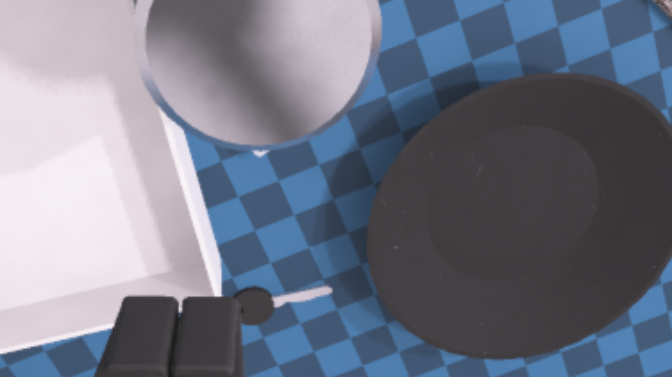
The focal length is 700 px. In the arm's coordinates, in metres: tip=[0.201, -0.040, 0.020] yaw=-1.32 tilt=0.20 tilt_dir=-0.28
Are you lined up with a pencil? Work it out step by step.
Pencil: at (667, 4)
Spot straight below the gripper: (192, 104)
Gap right in the image ≈ 0.216 m
Gap up in the image ≈ -0.001 m
Image right, in the arm's axes = (cos(yaw), sin(yaw)) = (cos(-1.32), sin(-1.32)) = (0.248, -0.969)
Image up, in the arm's axes = (-sin(yaw), cos(yaw)) = (0.969, 0.248)
Move = gap right × image right + gap up × image up = 0.216 × (0.248, -0.969) + (-0.001) × (0.969, 0.248) = (0.053, -0.210) m
New position = tip + move = (0.201, -0.040) + (0.053, -0.210) = (0.254, -0.250) m
Distance to move = √(0.053² + (-0.210)²) = 0.217 m
Lined up (within 0.02 m)? 0.217 ≥ 0.02, so no
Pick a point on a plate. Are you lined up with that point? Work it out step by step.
Plate: at (528, 215)
Spot straight below the gripper: (192, 104)
Gap right in the image ≈ 0.165 m
Gap up in the image ≈ -0.112 m
Image right, in the arm's axes = (cos(yaw), sin(yaw)) = (cos(-1.32), sin(-1.32)) = (0.248, -0.969)
Image up, in the arm's axes = (-sin(yaw), cos(yaw)) = (0.969, 0.248)
Move = gap right × image right + gap up × image up = 0.165 × (0.248, -0.969) + (-0.112) × (0.969, 0.248) = (-0.068, -0.188) m
New position = tip + move = (0.201, -0.040) + (-0.068, -0.188) = (0.133, -0.228) m
Distance to move = √((-0.068)² + (-0.188)²) = 0.200 m
Lined up (within 0.02 m)? 0.200 ≥ 0.02, so no
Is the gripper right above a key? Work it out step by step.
Key: at (265, 302)
Spot straight below the gripper: (192, 104)
Gap right in the image ≈ 0.030 m
Gap up in the image ≈ -0.158 m
Image right, in the arm's axes = (cos(yaw), sin(yaw)) = (cos(-1.32), sin(-1.32)) = (0.248, -0.969)
Image up, in the arm's axes = (-sin(yaw), cos(yaw)) = (0.969, 0.248)
Move = gap right × image right + gap up × image up = 0.030 × (0.248, -0.969) + (-0.158) × (0.969, 0.248) = (-0.146, -0.068) m
New position = tip + move = (0.201, -0.040) + (-0.146, -0.068) = (0.055, -0.108) m
Distance to move = √((-0.146)² + (-0.068)²) = 0.161 m
Lined up (within 0.02 m)? 0.161 ≥ 0.02, so no
